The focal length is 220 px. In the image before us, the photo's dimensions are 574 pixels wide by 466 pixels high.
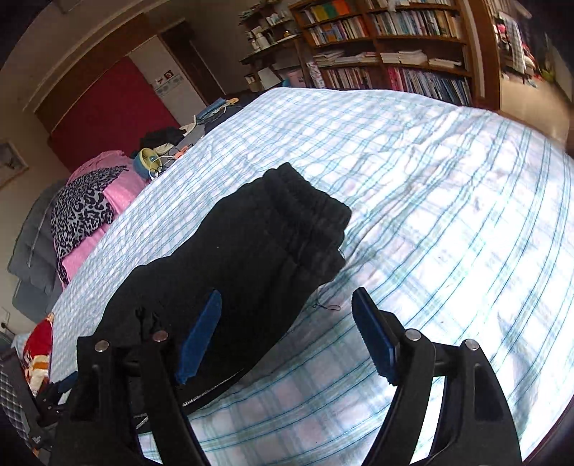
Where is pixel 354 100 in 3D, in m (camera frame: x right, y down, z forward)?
(0.141, -0.267, 0.368)

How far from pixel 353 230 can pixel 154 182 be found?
592 mm

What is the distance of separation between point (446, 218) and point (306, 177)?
184 millimetres

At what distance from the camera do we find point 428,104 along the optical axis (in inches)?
10.76

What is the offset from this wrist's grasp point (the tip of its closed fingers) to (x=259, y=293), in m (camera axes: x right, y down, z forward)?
(-0.018, 0.005, 0.023)

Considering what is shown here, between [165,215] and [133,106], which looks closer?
[165,215]

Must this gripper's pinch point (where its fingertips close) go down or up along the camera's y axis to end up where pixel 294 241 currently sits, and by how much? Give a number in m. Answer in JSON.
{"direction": "up", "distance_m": 0.032}

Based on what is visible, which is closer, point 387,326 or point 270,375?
point 387,326

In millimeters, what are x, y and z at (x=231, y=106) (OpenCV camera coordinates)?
(-334, -812, 1211)

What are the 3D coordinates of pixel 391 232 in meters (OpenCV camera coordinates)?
(0.094, -0.002, 0.177)

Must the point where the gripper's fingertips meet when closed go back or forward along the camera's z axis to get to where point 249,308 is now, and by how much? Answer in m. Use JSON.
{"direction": "forward", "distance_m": 0.022}

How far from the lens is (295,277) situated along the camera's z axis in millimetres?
147

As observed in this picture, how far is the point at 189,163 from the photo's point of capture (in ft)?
1.743

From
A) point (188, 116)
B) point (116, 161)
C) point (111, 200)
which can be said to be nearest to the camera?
point (111, 200)

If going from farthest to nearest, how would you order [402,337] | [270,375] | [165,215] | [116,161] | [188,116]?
[188,116]
[116,161]
[165,215]
[270,375]
[402,337]

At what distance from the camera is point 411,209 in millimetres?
180

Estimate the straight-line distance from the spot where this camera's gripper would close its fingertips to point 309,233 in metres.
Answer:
0.046

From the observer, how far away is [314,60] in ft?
5.885

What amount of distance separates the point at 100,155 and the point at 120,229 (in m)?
1.953

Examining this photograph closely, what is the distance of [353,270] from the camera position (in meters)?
0.172

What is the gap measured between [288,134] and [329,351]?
0.375 meters

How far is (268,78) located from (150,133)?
198.3 cm

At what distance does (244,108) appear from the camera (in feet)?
1.978

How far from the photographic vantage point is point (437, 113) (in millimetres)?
240

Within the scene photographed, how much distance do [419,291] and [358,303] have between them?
0.071m

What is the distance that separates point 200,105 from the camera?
3.113 meters

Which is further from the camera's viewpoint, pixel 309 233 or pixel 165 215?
pixel 165 215
